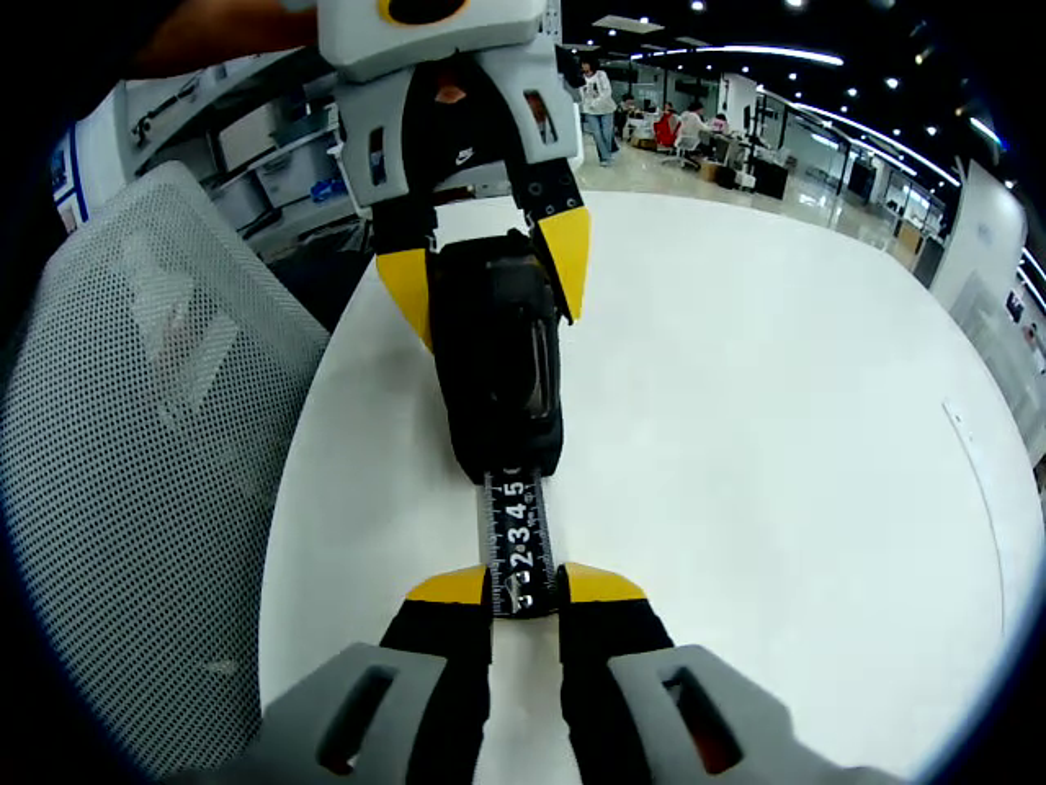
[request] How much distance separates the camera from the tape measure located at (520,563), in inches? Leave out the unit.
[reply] 4.5
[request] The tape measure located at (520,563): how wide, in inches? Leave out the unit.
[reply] 0.9
